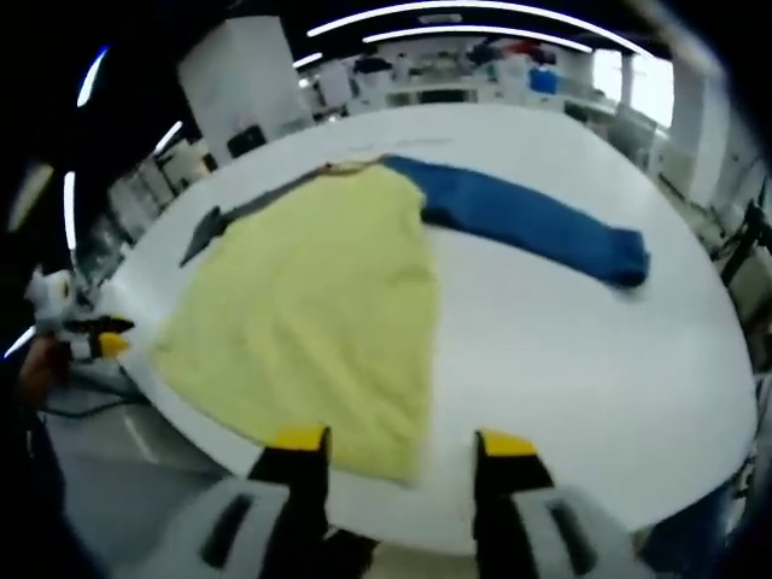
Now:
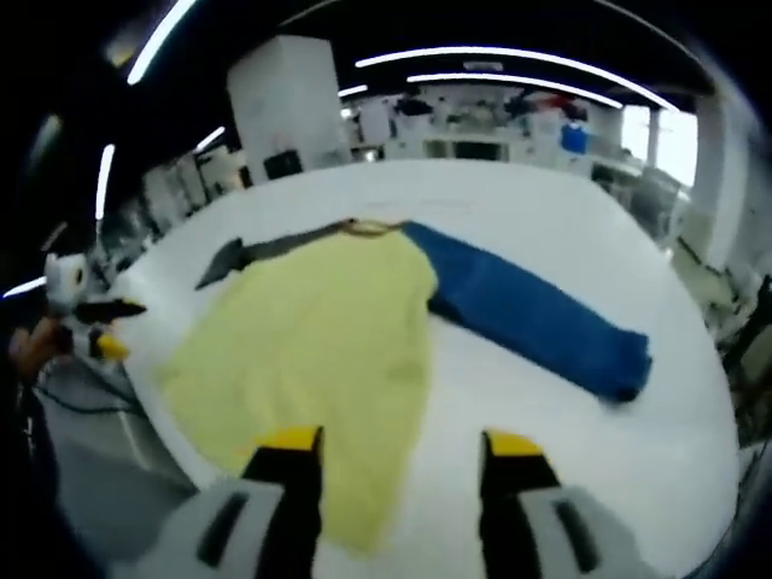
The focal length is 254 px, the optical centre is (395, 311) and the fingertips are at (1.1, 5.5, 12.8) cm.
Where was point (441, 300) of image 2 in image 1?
[434, 211]
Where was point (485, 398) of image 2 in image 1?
[496, 291]
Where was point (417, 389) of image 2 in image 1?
[425, 289]
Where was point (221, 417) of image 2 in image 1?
[224, 373]
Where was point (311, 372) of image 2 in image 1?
[311, 299]
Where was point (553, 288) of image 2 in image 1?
[542, 196]
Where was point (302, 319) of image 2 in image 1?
[293, 254]
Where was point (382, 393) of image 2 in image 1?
[389, 300]
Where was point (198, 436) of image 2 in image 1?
[203, 400]
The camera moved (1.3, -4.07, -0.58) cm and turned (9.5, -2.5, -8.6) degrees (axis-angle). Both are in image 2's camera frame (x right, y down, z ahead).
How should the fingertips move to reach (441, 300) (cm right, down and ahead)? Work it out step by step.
Match in image 1: (434, 211)
Lens distortion: too large to triangulate
Depth by eye ≈ 26.2 cm
Right of the camera = (x - centre x) · depth / focal length = (441 - 395) · 26.2 / 254 = 4.7 cm
Down from the camera = (y - centre y) · depth / focal length = (300 - 311) · 26.2 / 254 = -1.1 cm
From the fingertips = (right, down, depth) - fingertips = (4.7, -1.1, 26.2) - (1.1, 5.5, 12.8) = (3.6, -6.6, 13.4) cm
Between the fingers? no
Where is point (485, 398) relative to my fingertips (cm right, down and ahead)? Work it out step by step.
Match in image 1: (496, 291)
Lens distortion: too large to triangulate
Depth by eye ≈ 17.4 cm
Right of the camera ≈ 6.7 cm
Down from the camera ≈ 6.5 cm
From the fingertips = (right, down, depth) - fingertips = (6.7, 6.5, 17.4) - (1.1, 5.5, 12.8) = (5.6, 1.0, 4.6) cm
Between the fingers? no
